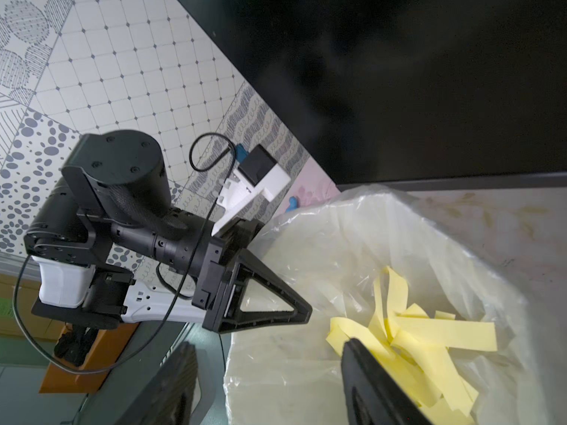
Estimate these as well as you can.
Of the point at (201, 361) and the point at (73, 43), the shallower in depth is the point at (73, 43).
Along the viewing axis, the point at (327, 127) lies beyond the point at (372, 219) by 5.8 centimetres.
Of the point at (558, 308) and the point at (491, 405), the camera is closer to the point at (491, 405).
